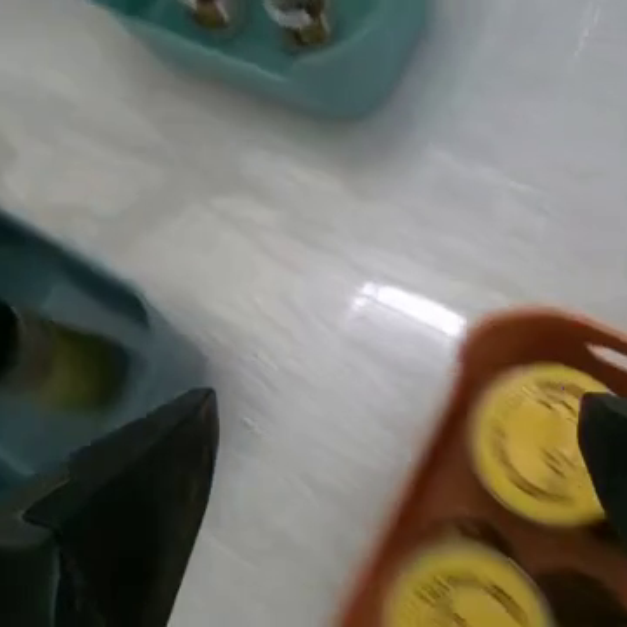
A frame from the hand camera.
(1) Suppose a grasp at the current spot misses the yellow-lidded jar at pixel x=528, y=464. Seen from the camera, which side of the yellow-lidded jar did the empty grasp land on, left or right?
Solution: left
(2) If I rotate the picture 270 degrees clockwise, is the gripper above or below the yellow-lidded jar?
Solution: below
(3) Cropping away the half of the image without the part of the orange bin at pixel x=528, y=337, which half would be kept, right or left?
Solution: right
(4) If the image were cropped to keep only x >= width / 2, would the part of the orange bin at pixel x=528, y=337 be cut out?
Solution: no
